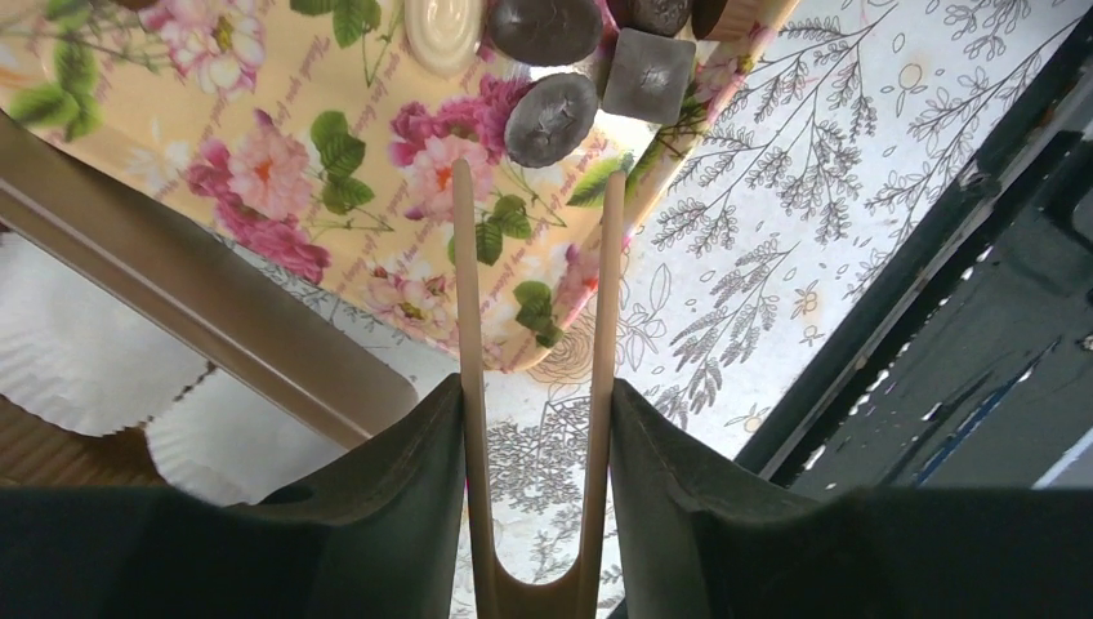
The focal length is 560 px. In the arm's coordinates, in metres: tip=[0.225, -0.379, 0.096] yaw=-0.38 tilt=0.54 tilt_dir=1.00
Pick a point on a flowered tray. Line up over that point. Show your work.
Flowered tray: pixel (259, 108)
Spot straight below the gripper: (520, 292)
Offset right in the image ≈ -0.092 m
Offset up in the image ≈ 0.071 m
Image right, in the arm's axes = (cos(yaw), sin(yaw)) = (cos(-0.38), sin(-0.38)) = (0.929, -0.371)
Image up, in the arm's axes = (-sin(yaw), cos(yaw)) = (0.371, 0.929)
Move = offset right × image right + offset up × image up = -0.092 × (0.929, -0.371) + 0.071 × (0.371, 0.929) = (-0.059, 0.100) m
Goal = tip + move = (0.225, -0.379) + (-0.059, 0.100) = (0.166, -0.279) m
Distance to move = √((-0.059)² + 0.100²) = 0.116 m
Lined up to begin with (within 0.02 m)? 0.116 ≥ 0.02, so no
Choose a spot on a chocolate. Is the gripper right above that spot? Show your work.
Chocolate: pixel (548, 128)
Spot straight below the gripper: (520, 292)
Offset right in the image ≈ 0.009 m
Offset up in the image ≈ 0.065 m
Image right, in the arm's axes = (cos(yaw), sin(yaw)) = (cos(-0.38), sin(-0.38)) = (0.929, -0.371)
Image up, in the arm's axes = (-sin(yaw), cos(yaw)) = (0.371, 0.929)
Move = offset right × image right + offset up × image up = 0.009 × (0.929, -0.371) + 0.065 × (0.371, 0.929) = (0.032, 0.057) m
Goal = tip + move = (0.225, -0.379) + (0.032, 0.057) = (0.257, -0.322) m
Distance to move = √(0.032² + 0.057²) = 0.065 m
Lined up (within 0.02 m)? 0.065 ≥ 0.02, so no
